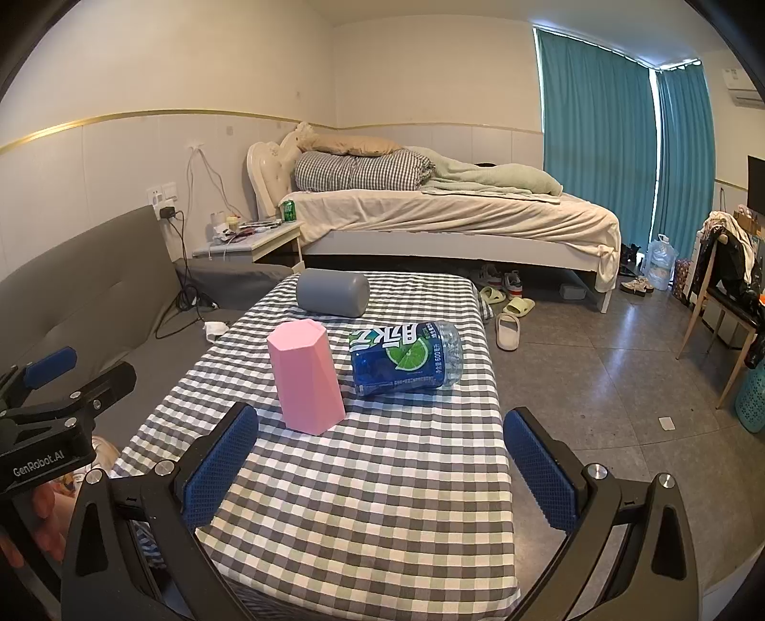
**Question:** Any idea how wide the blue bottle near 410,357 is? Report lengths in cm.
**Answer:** Looks like 6.8 cm.

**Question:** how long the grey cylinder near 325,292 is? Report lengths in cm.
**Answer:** Approximately 11.4 cm.

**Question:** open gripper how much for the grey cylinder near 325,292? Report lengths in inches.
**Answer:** The grey cylinder near 325,292: about 2.7 in.

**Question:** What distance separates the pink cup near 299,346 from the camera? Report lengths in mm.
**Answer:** 230 mm.

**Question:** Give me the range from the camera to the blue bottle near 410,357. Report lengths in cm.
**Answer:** The camera is 27.9 cm from the blue bottle near 410,357.

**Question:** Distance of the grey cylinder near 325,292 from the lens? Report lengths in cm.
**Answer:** About 43.9 cm.

